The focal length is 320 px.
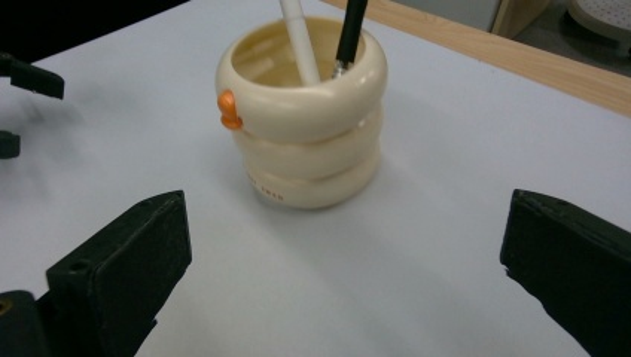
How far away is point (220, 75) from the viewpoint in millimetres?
183

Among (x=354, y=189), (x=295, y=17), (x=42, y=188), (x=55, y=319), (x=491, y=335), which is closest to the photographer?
(x=55, y=319)

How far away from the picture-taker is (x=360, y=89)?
0.550ft

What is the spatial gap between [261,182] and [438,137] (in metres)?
0.151

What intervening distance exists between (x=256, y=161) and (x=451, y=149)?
0.515ft

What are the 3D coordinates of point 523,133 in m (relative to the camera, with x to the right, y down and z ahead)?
(0.171, -0.037, 0.264)

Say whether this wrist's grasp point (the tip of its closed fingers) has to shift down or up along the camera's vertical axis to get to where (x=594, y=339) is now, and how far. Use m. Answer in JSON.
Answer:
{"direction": "down", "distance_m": 0.027}

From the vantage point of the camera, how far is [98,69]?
388 mm

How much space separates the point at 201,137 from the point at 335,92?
0.171 meters

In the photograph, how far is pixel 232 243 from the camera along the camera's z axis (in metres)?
0.221

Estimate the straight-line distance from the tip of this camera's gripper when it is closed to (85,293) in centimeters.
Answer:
7.6

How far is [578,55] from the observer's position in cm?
141.0

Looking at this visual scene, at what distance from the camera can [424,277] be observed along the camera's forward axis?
19.6cm

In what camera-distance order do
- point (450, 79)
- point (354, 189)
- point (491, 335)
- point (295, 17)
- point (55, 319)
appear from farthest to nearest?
point (450, 79) > point (354, 189) > point (295, 17) > point (491, 335) > point (55, 319)

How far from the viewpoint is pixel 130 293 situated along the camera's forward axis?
0.065m

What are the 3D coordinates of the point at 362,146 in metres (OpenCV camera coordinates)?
(0.028, -0.019, 0.194)

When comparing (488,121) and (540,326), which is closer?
(540,326)

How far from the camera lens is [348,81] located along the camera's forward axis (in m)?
0.165

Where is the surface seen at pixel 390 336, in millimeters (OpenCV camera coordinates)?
(41, 87, 176)

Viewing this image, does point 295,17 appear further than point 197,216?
No

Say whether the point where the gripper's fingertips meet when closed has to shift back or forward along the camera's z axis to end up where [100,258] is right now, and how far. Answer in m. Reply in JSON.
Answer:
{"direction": "back", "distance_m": 0.053}

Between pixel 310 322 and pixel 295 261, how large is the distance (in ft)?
0.128

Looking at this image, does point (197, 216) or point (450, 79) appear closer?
point (197, 216)

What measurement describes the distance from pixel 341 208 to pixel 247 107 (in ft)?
0.334

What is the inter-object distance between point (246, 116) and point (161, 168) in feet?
0.460

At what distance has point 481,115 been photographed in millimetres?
281

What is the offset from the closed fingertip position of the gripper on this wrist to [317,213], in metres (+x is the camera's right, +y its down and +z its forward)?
(-0.007, 0.018, 0.118)
